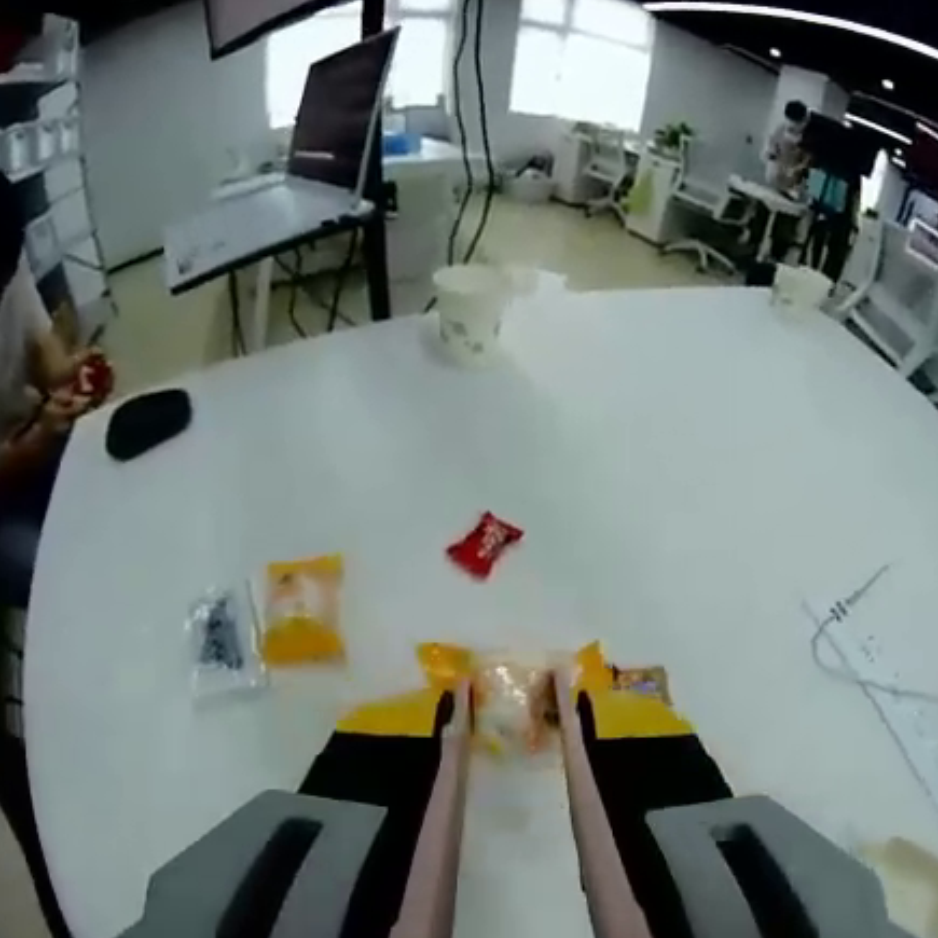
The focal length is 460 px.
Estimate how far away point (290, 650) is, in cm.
21.9
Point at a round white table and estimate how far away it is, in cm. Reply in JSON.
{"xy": [725, 484], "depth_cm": 35.5}
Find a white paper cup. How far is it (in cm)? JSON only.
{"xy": [466, 311], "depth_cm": 38.8}
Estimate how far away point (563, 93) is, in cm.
347.0
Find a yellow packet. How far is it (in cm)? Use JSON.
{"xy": [305, 607], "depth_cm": 22.9}
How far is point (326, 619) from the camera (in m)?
0.229
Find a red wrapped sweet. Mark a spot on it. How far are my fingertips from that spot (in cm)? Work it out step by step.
Where the fingertips would meet: at (553, 664), depth ≈ 12.8 cm
Red wrapped sweet: at (484, 542), depth ≈ 28.4 cm
Ahead = object depth - fingertip depth = 28.4 - 12.8 = 15.6 cm
Right of the fingertips ≈ -3.1 cm
Down from the fingertips ≈ -1.5 cm
Total distance = sqrt(ahead^2 + right^2 + down^2) = sqrt(15.6^2 + (-3.1)^2 + (-1.5)^2) = 16.0 cm
